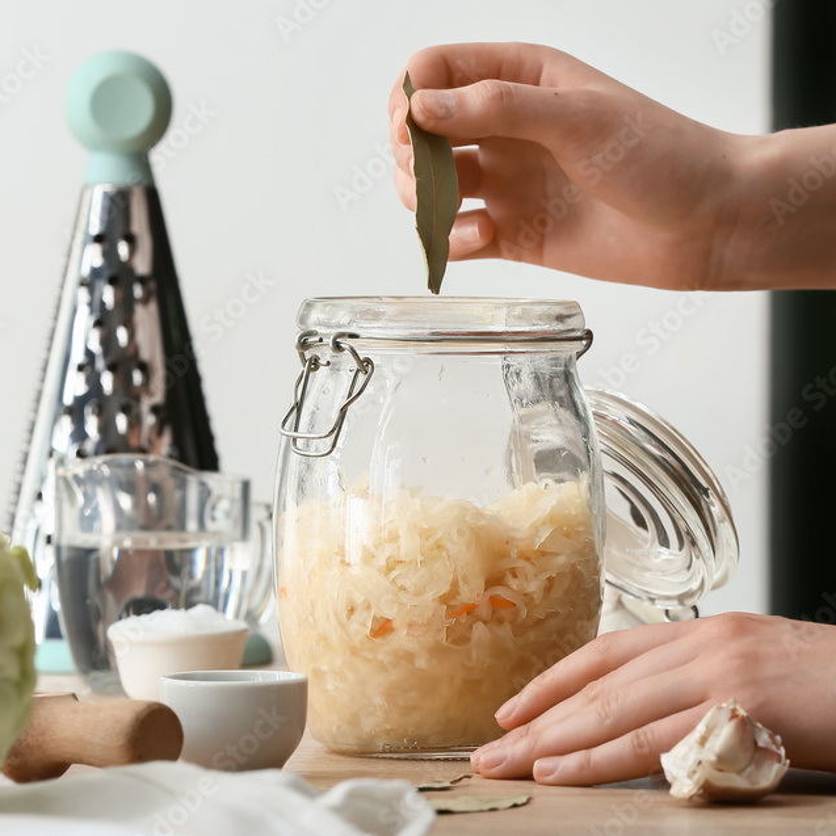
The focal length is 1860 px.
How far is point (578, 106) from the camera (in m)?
0.748
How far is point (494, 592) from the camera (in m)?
0.648
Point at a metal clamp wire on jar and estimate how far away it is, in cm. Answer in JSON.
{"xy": [353, 389], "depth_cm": 67.8}
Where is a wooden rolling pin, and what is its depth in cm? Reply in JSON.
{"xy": [91, 735], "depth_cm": 57.8}
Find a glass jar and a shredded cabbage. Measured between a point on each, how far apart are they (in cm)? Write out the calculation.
Glass jar: at (469, 515), depth ~ 64.8 cm
Shredded cabbage: at (432, 608), depth ~ 64.0 cm
Difference in the image plane ~ 3.4 cm
Depth difference = 64.8 - 64.0 = 0.8 cm
Distance = sqrt(difference in the image plane**2 + depth difference**2) = sqrt(3.4**2 + 0.8**2) = 3.5 cm
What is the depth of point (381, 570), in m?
0.648
